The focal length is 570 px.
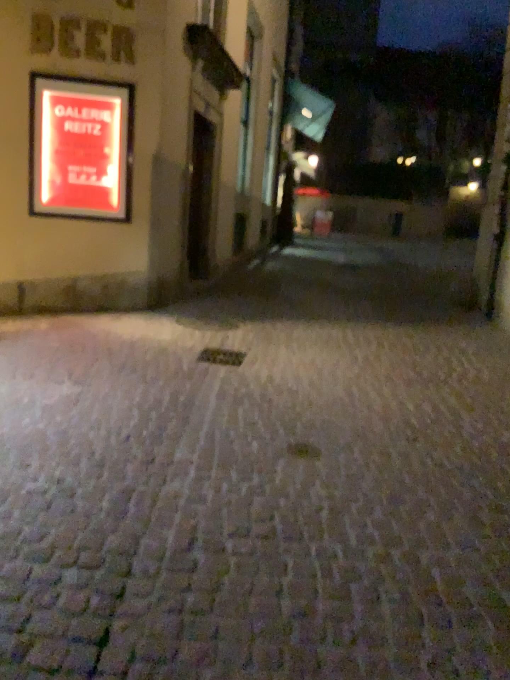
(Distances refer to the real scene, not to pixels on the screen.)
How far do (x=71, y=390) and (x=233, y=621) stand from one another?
2255 mm

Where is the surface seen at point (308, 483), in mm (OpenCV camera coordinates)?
(260, 725, 2748)

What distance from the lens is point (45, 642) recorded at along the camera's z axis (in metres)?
1.66

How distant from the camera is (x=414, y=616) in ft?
6.17

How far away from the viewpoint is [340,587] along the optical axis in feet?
6.58

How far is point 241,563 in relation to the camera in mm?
2111

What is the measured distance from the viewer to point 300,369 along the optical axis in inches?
184

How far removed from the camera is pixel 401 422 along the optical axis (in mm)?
3637

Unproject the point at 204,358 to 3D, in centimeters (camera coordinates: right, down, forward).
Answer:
(-41, 22, 478)

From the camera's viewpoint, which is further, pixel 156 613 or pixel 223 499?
pixel 223 499

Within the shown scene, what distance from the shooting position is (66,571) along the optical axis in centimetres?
198

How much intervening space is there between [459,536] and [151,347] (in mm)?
3164

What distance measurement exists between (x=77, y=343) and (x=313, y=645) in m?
3.61

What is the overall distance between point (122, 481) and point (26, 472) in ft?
1.40

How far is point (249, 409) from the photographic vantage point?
3734mm

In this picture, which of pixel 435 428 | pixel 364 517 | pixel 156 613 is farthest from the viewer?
pixel 435 428

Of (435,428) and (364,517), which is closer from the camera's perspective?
(364,517)

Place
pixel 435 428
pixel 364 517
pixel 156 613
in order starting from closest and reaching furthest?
pixel 156 613
pixel 364 517
pixel 435 428

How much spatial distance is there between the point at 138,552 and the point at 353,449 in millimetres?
1456

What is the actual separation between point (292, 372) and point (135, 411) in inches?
60.0

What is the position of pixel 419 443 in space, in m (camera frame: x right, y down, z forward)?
(0.96, 0.64, 3.31)

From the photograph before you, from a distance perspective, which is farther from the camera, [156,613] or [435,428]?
[435,428]

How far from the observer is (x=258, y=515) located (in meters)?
2.44
